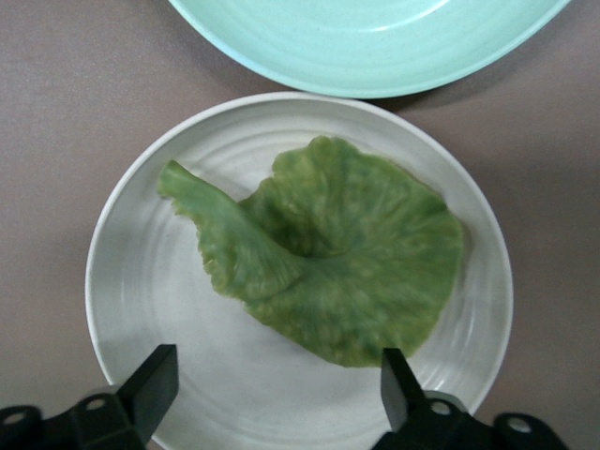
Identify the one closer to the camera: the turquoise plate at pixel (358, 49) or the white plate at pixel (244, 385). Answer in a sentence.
Between the turquoise plate at pixel (358, 49) and the white plate at pixel (244, 385), the lens is nearest to the turquoise plate.
